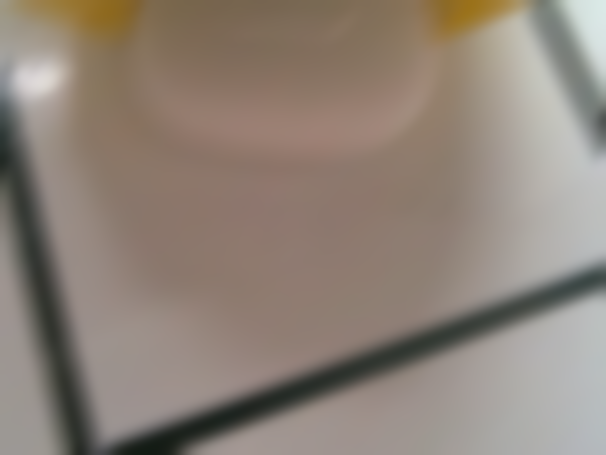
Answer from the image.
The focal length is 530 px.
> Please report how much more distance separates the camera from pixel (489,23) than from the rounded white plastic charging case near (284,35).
26 mm
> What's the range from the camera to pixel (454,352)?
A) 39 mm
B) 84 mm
B
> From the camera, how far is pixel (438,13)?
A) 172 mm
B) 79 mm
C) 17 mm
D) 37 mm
B
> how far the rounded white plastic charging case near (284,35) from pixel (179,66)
15 mm
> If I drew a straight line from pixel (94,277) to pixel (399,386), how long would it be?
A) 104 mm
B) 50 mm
B
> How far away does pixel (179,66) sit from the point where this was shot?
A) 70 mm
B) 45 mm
A
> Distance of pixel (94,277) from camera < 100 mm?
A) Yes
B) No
A
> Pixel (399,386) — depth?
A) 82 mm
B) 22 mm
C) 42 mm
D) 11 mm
A
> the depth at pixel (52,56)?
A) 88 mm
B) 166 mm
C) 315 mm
A
